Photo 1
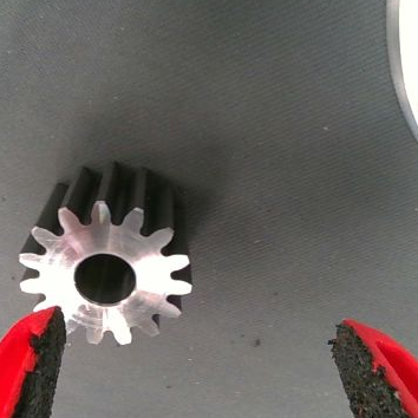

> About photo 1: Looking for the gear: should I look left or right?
left
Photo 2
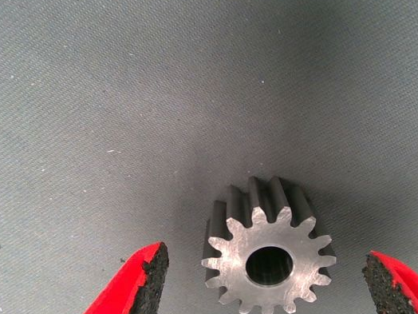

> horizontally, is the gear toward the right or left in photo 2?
right
